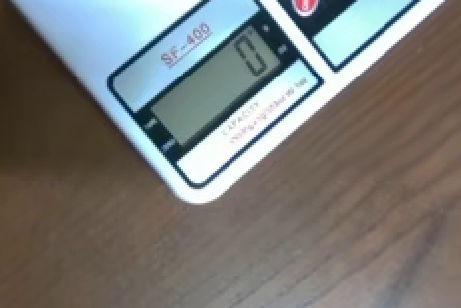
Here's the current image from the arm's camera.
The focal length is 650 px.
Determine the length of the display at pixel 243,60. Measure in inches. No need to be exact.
I'd put the display at pixel 243,60 at 2 in.
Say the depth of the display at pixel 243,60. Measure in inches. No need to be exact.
Close to 10 in.
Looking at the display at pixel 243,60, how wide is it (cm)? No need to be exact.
Just about 2 cm.
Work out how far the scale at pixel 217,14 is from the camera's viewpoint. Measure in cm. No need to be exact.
About 25 cm.
